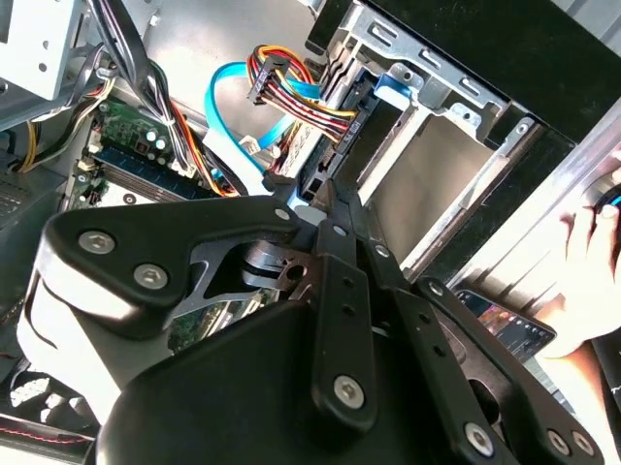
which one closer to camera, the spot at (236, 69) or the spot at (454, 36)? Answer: spot at (454, 36)
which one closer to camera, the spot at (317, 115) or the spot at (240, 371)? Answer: spot at (240, 371)
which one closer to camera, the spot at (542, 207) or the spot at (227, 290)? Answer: spot at (227, 290)
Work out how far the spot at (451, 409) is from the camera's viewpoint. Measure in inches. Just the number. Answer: 2.7
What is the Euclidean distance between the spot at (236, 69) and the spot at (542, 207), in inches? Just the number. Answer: 13.5
